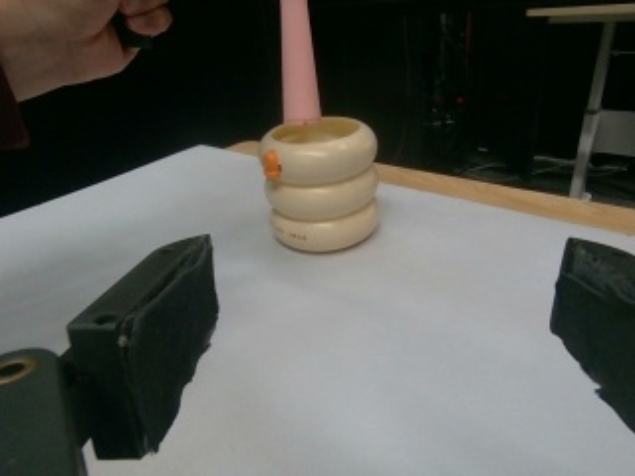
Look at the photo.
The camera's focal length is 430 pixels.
Prompt: Could you figure out which of the holder near (x=320, y=187) and the spot at pixel (x=64, y=244) is farther away?
Response: The spot at pixel (x=64, y=244)

Prompt: Which one is less deep in the scene, the spot at pixel (x=183, y=213) or the pink handle near (x=300, y=60)?
Response: The pink handle near (x=300, y=60)

Prompt: Guess how far the spot at pixel (x=389, y=290) is from the lens. (in m)
Response: Approx. 0.329 metres

